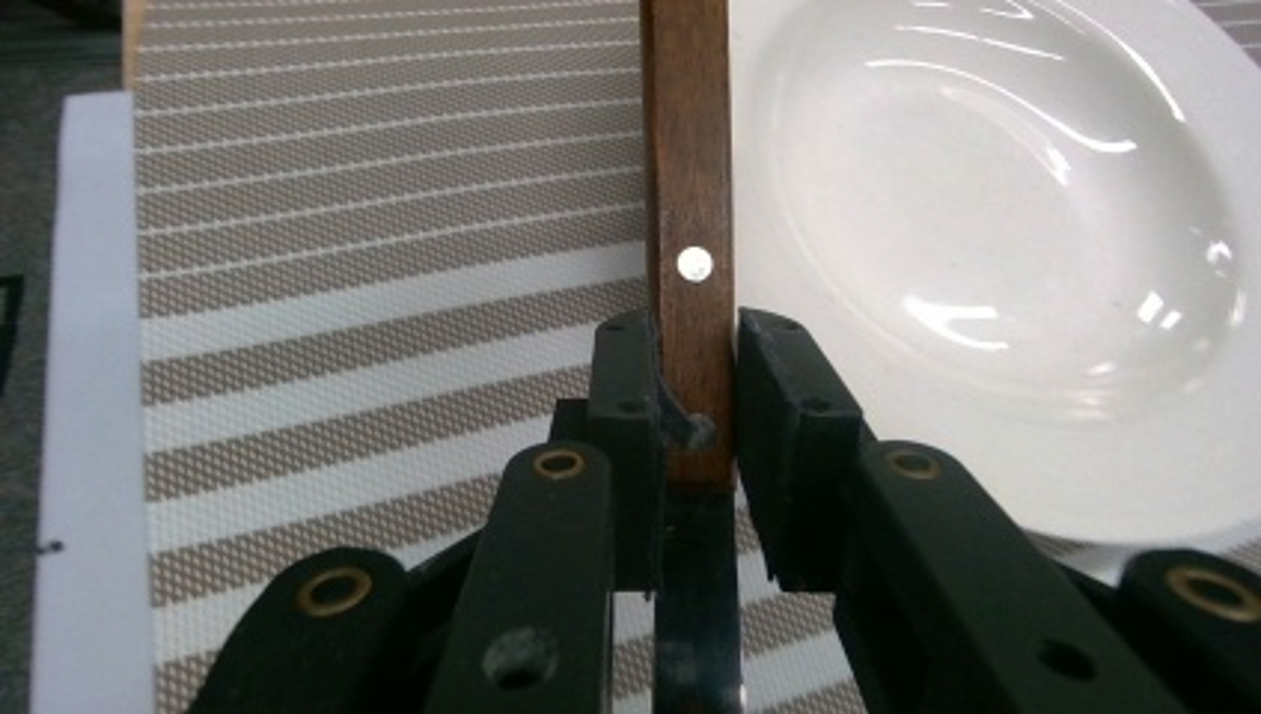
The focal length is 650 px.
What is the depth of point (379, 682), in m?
0.053
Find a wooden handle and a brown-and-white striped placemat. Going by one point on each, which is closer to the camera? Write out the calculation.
Wooden handle: at (688, 364), depth ≈ 10.2 cm
Brown-and-white striped placemat: at (391, 141), depth ≈ 19.1 cm
Compare the depths: 10.2 < 19.1
Answer: wooden handle
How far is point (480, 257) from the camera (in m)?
0.181
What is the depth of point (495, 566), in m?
0.058
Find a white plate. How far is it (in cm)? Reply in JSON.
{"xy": [1000, 150], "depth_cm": 21.9}
